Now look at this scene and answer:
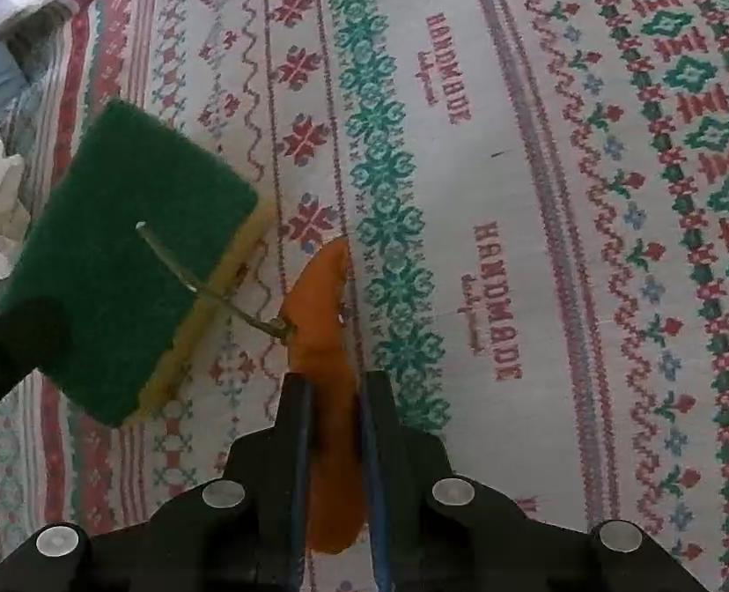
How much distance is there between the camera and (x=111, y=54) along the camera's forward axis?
214 millimetres

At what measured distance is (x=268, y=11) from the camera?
17.9 centimetres

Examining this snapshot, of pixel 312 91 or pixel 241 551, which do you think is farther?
pixel 312 91

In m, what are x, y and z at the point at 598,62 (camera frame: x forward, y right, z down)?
(0.129, 0.065, -0.063)

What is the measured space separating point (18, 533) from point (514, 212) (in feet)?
0.776

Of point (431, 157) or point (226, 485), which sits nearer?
point (226, 485)

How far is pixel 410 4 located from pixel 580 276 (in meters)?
0.101

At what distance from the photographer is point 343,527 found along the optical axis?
0.366 feet

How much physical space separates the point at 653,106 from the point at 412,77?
0.232ft

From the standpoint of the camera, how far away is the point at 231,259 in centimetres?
15.2

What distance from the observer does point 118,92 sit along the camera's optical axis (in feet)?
0.677

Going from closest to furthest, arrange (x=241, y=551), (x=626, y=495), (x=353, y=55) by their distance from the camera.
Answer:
(x=241, y=551) → (x=626, y=495) → (x=353, y=55)

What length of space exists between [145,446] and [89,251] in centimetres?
6.9

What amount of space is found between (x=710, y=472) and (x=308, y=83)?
0.162 metres

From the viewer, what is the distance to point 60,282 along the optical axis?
143 mm

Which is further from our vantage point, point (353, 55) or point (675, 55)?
point (353, 55)

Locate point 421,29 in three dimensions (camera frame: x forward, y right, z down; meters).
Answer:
(0.153, 0.018, -0.082)

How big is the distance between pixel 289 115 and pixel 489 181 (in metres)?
0.070

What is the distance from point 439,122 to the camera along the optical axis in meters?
0.146

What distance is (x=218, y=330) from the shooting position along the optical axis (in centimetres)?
16.3

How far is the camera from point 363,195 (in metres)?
0.151

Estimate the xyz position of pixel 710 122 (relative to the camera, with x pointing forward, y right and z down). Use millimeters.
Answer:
(115, 91, -43)

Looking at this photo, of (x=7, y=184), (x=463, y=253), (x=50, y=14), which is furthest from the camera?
(x=50, y=14)
